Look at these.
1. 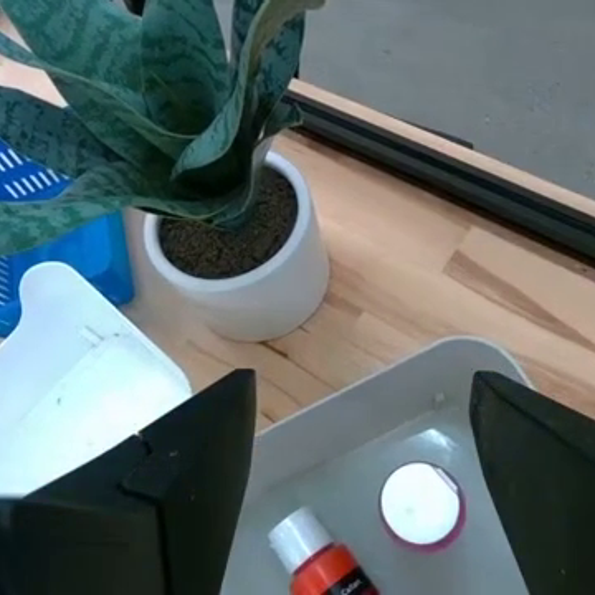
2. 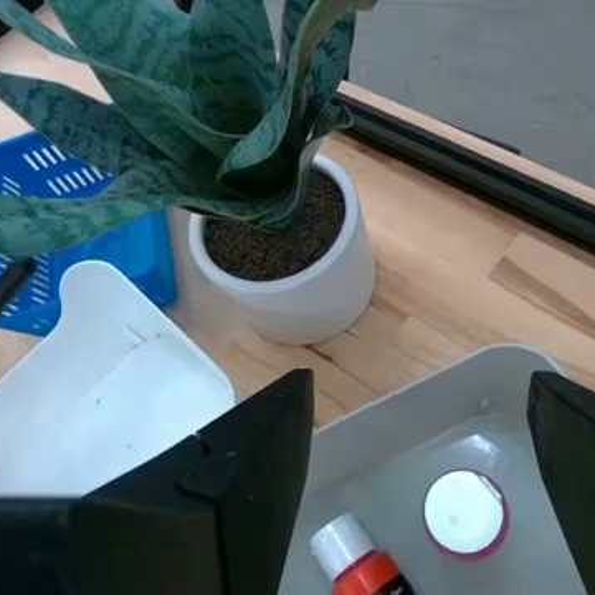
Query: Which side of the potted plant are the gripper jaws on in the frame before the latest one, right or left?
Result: right
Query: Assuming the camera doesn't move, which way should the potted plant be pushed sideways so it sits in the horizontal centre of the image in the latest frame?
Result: right
